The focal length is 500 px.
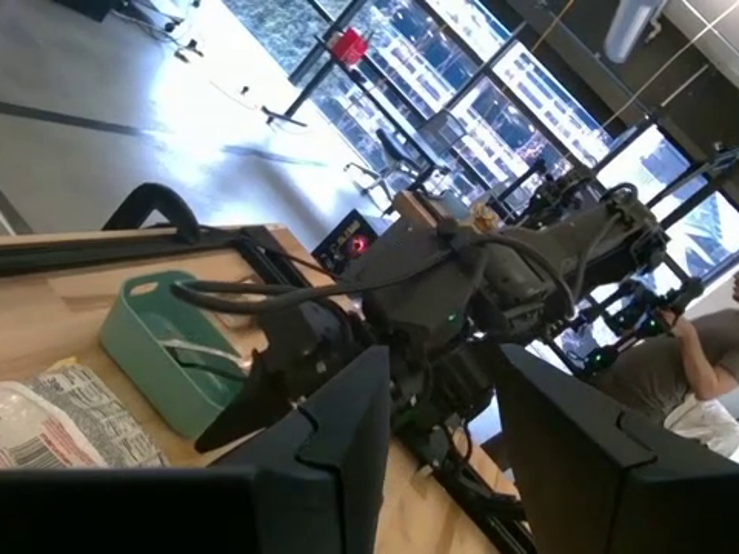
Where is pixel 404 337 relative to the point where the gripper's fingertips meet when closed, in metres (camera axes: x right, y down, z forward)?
(0.005, 0.019, 0.211)

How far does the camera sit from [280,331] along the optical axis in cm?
31.3

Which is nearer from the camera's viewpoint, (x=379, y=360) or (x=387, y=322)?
(x=379, y=360)

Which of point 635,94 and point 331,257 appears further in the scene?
point 635,94

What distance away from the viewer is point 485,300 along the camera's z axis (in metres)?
0.340

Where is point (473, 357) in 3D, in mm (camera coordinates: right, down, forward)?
(135, 104, 636)

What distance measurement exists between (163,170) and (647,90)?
3496 mm

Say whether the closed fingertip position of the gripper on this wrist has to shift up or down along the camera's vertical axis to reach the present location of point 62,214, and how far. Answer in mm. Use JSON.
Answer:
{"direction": "up", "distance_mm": 240}

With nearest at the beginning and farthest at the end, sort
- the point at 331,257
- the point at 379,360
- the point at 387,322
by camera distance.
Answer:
the point at 379,360 → the point at 387,322 → the point at 331,257

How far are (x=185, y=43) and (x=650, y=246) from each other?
4.366 m

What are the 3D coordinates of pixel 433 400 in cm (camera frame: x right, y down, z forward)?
(8.9, 17.1, 68.3)

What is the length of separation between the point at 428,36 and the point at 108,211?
3100 millimetres

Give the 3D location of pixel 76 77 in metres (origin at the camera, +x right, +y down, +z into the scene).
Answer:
(-1.463, -0.999, 2.595)

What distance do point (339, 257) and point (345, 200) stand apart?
5.565 feet

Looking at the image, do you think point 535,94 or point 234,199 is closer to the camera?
point 234,199

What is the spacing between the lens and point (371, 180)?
170.10 inches

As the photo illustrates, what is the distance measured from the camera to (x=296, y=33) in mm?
4497

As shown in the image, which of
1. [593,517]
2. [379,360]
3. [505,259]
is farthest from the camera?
[505,259]

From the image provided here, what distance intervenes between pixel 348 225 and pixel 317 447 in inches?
104.57

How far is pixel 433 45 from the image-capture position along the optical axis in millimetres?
4094

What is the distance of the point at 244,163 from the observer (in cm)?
332.4

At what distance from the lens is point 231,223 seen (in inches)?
103.53

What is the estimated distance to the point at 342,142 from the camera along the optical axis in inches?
173.54

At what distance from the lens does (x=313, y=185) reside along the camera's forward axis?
3958 mm

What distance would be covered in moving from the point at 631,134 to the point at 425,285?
13.654 feet

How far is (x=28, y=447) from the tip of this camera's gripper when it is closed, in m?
0.317

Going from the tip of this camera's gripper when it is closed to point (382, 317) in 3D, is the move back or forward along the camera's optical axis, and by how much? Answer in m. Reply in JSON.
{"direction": "forward", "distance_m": 0.190}
